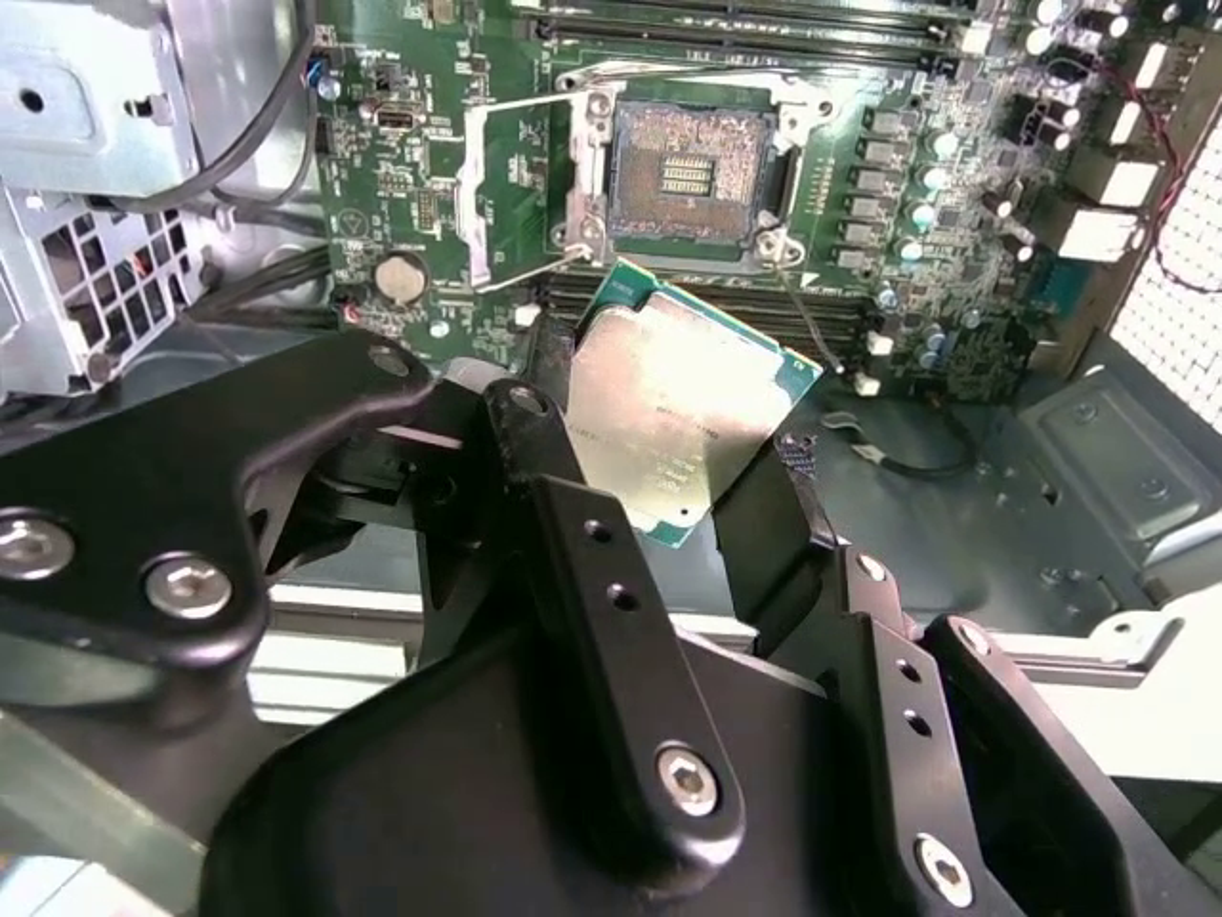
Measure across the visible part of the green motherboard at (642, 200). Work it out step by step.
Real size ≈ 30.6 cm
Edge pixels: (325, 200), (1150, 200)
Size in the image = 1150 - 325 = 825 px
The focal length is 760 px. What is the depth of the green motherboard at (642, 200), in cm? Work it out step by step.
Depth = focal length · real size / size in the image = 760 · 30.6 / 825 = 28.2 cm
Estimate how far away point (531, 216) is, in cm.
30.1
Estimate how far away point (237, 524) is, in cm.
7.0
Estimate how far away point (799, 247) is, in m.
0.30
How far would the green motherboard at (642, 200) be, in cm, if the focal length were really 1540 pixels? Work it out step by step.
Depth = focal length · real size / size in the image = 1540 · 30.6 / 825 = 57.1 cm
